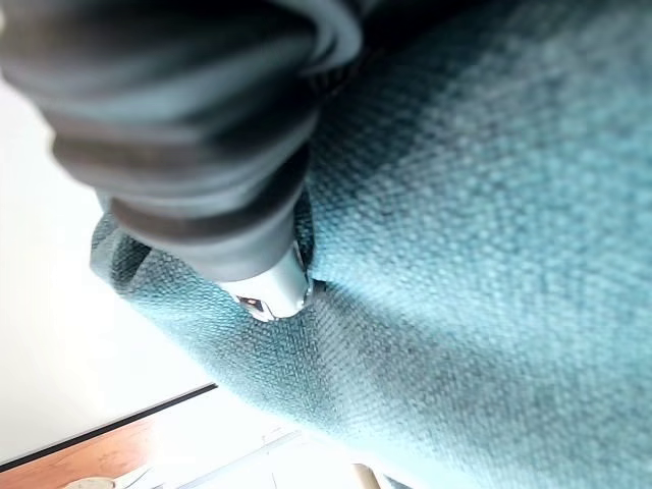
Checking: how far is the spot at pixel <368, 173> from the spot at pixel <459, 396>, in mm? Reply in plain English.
The distance is about 64 millimeters.
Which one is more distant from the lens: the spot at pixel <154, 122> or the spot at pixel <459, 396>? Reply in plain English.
The spot at pixel <459, 396> is the farther one.
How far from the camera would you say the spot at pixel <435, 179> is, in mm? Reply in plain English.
Around 66 millimeters.
